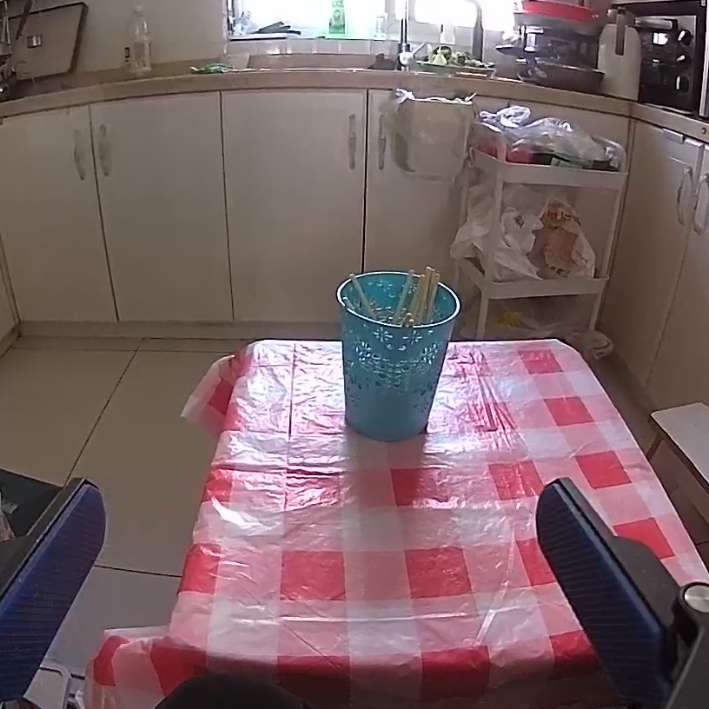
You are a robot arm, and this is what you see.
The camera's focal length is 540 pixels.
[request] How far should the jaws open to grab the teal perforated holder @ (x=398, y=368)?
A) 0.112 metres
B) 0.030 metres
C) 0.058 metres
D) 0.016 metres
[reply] A
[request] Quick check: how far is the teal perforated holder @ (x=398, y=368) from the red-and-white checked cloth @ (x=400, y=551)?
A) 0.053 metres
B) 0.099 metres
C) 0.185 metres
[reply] C
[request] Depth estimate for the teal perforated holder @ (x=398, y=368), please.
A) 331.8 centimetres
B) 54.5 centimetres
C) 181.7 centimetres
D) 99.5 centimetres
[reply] B
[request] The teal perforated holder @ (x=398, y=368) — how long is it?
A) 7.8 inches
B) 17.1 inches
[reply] A
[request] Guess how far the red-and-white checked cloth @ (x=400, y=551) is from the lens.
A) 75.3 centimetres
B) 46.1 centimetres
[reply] B
